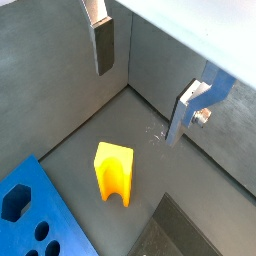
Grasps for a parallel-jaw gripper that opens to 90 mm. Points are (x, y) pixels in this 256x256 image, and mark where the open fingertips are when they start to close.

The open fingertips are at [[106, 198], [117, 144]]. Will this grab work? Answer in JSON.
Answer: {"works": true}

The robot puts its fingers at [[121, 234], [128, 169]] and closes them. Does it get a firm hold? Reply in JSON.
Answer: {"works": false, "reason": "finger_hits_object"}

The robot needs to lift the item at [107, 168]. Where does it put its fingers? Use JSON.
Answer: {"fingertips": [[92, 178], [136, 161]]}

